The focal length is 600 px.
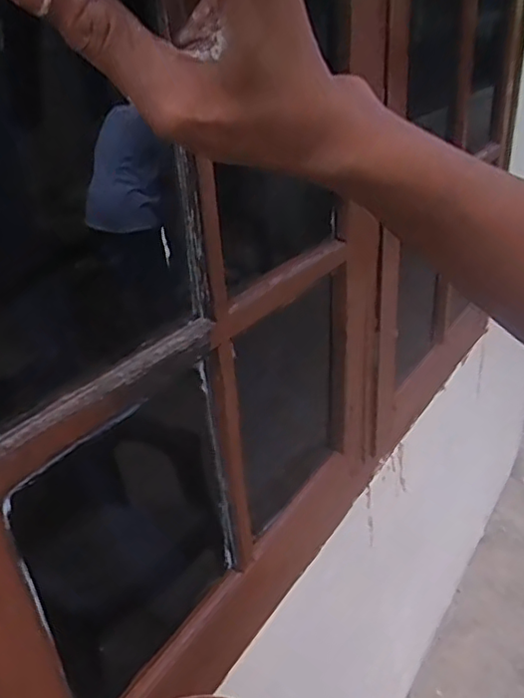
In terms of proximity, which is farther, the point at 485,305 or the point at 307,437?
the point at 307,437

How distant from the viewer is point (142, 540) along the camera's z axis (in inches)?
73.30

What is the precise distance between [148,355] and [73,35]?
0.280 meters

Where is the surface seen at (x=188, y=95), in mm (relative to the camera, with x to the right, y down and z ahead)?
(-24, -80, 207)

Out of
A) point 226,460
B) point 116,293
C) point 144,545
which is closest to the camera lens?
point 116,293

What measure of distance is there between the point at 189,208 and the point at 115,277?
7.8 centimetres

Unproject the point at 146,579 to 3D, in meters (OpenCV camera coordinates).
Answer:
(-0.373, 0.753, 1.857)

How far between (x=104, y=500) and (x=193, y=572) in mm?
371

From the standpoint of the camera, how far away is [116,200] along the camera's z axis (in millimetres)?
448

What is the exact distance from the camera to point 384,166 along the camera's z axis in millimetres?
261

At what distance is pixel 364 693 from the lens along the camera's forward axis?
4.131 ft

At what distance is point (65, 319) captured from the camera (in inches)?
19.32

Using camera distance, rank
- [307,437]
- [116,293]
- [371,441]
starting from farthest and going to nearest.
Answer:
[371,441] → [307,437] → [116,293]

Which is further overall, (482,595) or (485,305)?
(482,595)

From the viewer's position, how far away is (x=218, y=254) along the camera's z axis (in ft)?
1.626

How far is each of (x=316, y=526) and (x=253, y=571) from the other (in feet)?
0.505

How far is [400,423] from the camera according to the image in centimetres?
97.9

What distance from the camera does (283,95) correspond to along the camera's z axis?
0.707 ft

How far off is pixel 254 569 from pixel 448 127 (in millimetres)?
823

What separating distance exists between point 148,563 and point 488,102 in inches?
60.30

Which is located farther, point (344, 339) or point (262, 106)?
point (344, 339)

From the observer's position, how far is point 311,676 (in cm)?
123.0

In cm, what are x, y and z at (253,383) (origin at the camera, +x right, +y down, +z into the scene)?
(-1.0, 4.2, 66.4)
